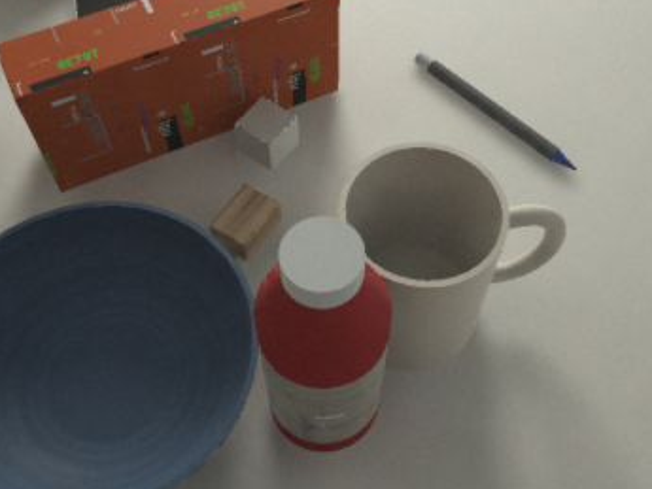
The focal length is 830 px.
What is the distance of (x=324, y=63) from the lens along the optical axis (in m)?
0.487

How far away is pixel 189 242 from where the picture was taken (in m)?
0.419

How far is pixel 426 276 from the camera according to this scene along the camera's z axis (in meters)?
0.446

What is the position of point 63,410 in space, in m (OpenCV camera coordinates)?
(-0.127, 0.080, 0.412)

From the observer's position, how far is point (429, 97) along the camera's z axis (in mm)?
513

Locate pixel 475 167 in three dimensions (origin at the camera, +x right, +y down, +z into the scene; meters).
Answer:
(0.068, -0.035, 0.373)

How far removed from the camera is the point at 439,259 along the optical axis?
0.451 m

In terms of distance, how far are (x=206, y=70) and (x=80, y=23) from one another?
0.223 ft

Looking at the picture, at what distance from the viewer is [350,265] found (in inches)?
11.27

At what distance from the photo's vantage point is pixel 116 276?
437 mm

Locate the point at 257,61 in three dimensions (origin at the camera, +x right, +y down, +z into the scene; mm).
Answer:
(-37, -102, 461)

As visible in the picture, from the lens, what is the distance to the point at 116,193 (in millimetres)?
479

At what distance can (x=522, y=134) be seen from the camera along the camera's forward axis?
1.606ft
